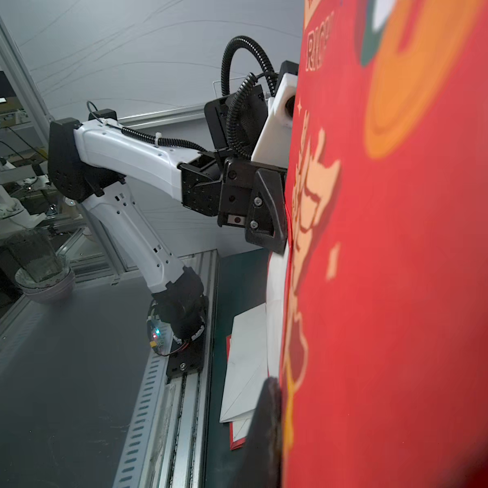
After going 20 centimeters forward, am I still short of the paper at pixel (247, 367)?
yes
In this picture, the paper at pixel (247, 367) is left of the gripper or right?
Left, judging by the image.
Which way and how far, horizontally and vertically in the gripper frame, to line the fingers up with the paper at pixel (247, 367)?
Move 5.5 centimeters left and 31.5 centimeters down.
